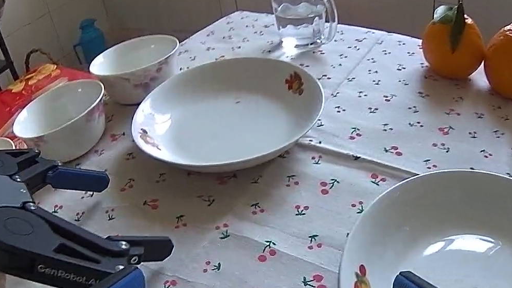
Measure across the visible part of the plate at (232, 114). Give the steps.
Real span ≈ 17.7 cm
Edge pixels: (132, 134), (323, 95)
Span in the image = √((323 - 132)² + (134 - 95)²) = 195 px
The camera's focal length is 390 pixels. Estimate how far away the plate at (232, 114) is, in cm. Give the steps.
Depth = focal length · real span / span in the image = 390 · 17.7 / 195 = 35.4 cm
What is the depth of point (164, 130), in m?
0.367
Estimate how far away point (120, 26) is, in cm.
175.3
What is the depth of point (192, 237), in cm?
27.5
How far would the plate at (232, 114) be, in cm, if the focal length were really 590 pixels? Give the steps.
Depth = focal length · real span / span in the image = 590 · 17.7 / 195 = 53.6 cm
